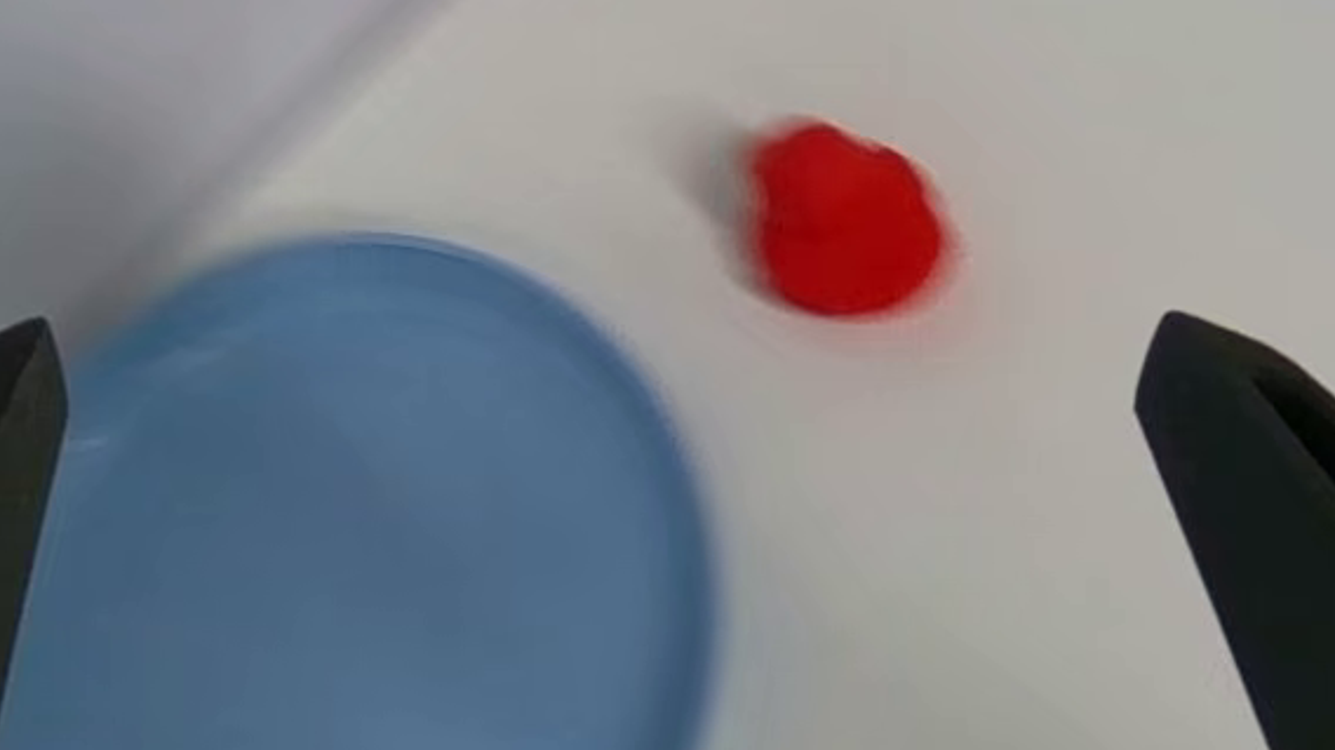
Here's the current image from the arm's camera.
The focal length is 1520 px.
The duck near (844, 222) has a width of 1.9 inches.
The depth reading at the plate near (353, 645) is 15.1 inches.
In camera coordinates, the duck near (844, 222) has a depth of 13.9 inches.
